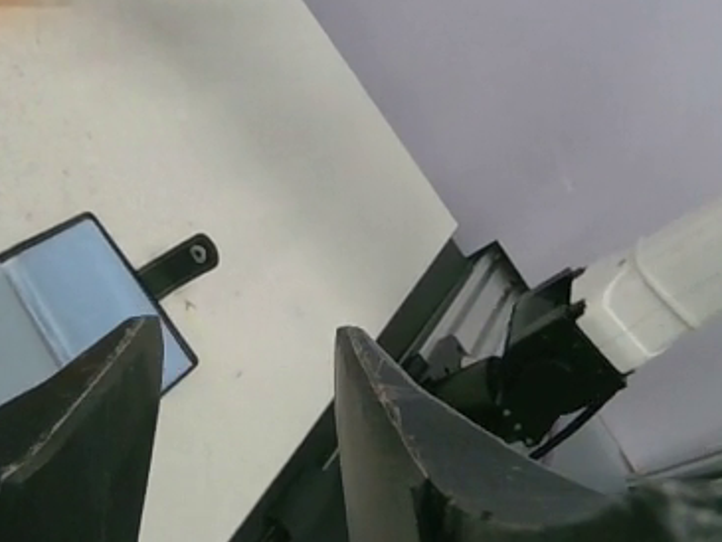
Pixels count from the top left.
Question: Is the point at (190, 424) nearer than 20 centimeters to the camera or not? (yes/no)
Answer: no

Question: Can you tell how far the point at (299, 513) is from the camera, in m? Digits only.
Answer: 0.443

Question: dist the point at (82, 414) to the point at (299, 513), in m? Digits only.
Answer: 0.369

